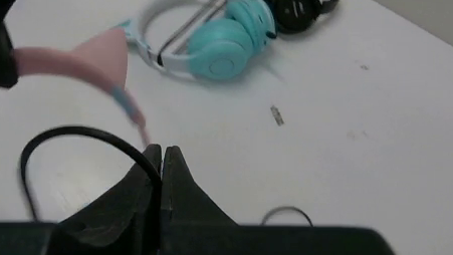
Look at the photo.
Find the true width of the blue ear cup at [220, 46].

8.7 centimetres

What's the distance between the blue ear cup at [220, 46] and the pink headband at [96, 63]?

26.5 centimetres

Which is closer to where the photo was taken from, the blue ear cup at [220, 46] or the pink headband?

the pink headband

